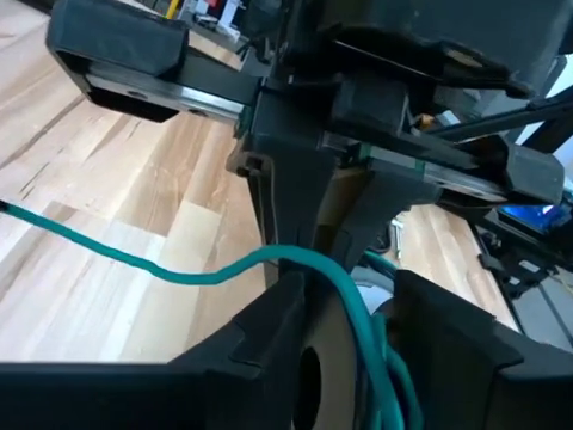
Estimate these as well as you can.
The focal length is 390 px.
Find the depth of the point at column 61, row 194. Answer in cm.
30.7 cm
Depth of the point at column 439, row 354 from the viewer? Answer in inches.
2.8 in
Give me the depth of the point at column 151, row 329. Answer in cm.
26.4 cm
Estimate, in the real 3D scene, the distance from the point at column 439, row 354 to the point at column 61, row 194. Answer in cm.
31.4 cm
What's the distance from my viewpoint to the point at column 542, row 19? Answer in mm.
79 mm
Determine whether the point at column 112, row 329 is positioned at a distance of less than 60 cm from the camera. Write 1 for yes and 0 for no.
1
